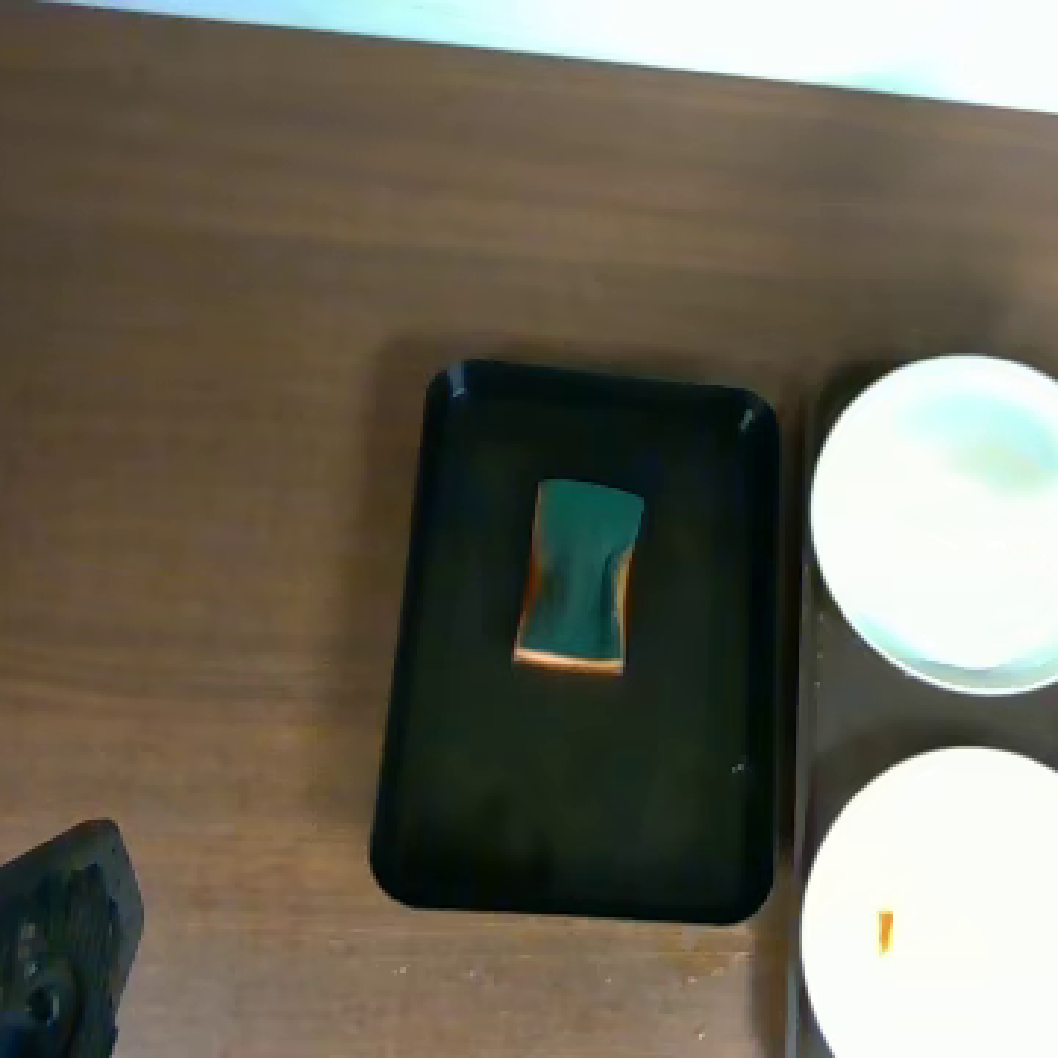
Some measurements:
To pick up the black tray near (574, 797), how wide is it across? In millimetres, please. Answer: 198
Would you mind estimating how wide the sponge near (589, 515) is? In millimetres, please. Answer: 52
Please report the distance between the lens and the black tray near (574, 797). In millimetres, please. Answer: 483
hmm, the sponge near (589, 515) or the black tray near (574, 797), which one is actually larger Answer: black tray
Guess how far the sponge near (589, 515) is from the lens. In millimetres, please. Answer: 504
